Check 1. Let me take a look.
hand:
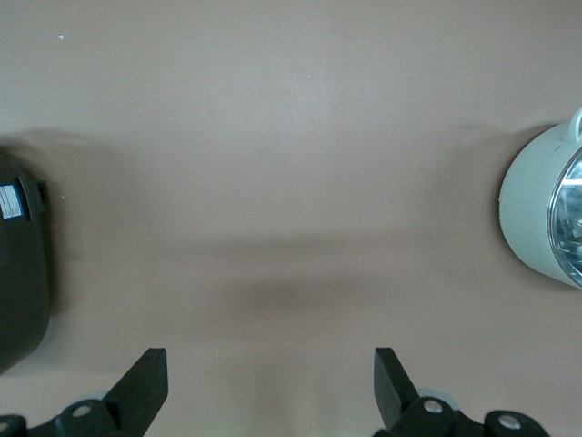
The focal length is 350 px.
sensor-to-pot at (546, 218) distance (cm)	45
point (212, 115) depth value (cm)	55
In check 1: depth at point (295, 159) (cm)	56
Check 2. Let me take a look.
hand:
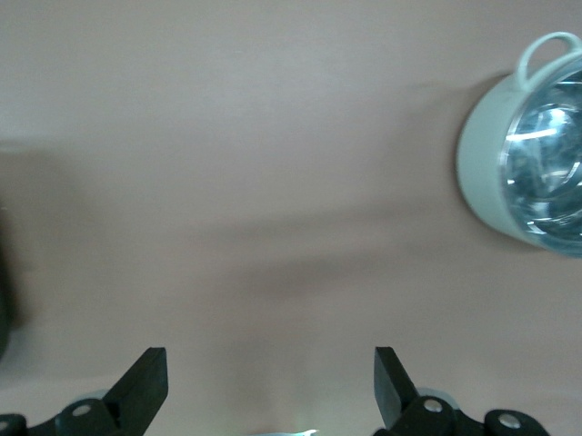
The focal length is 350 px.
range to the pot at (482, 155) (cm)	44
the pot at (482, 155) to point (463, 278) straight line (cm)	22
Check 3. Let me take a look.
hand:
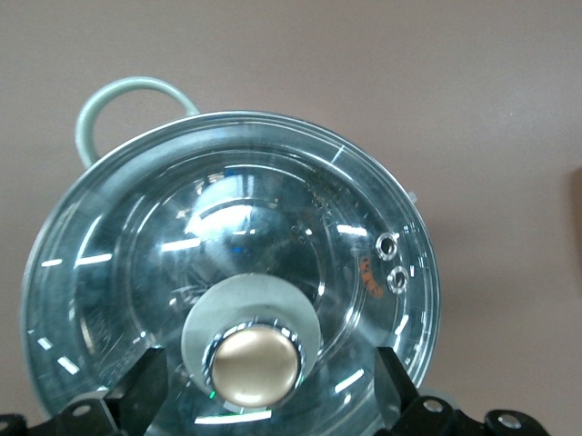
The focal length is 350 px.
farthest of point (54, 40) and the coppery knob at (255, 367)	point (54, 40)
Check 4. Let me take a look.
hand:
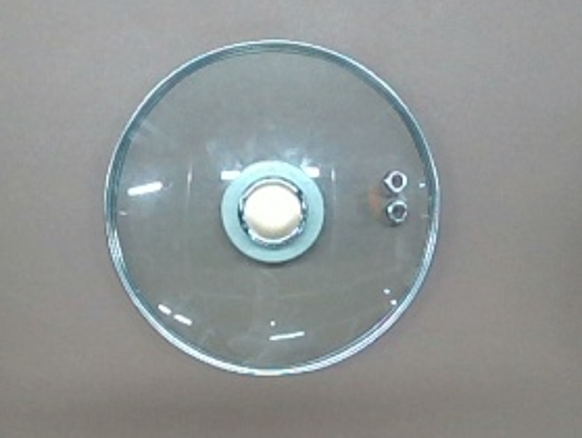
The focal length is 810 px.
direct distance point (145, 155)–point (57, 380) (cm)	18
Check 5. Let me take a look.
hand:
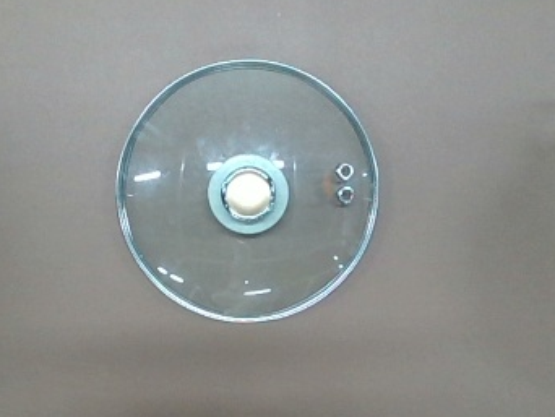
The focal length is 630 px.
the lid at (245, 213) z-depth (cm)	54
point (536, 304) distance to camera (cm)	60
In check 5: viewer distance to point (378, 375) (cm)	59
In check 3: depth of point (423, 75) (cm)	35
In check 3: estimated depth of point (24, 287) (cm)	19
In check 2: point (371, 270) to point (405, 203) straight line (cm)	12
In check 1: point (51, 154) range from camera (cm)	57
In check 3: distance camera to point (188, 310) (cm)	21
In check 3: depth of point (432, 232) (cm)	36
